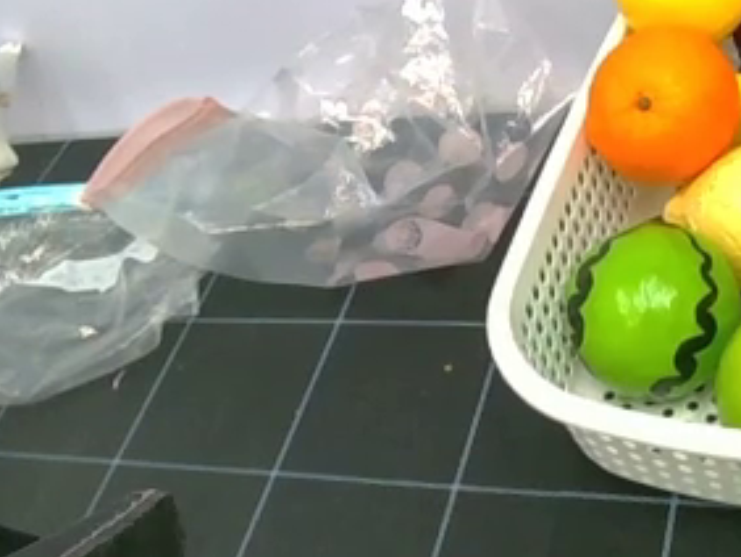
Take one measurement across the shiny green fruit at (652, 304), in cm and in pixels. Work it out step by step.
True span ≈ 7.7 cm
Edge pixels: (609, 385), (691, 235)
Span in the image = √((691 - 609)² + (385 - 235)²) = 171 px
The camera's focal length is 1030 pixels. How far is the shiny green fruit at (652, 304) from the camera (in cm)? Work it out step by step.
Distance = focal length × true span / span in the image = 1030 × 7.7 / 171 = 46.4 cm
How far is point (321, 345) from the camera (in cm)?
59.9
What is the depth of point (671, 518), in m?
0.471
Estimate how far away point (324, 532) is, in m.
0.516
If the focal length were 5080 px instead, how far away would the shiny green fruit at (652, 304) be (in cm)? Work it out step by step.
Distance = focal length × true span / span in the image = 5080 × 7.7 / 171 = 228.7 cm
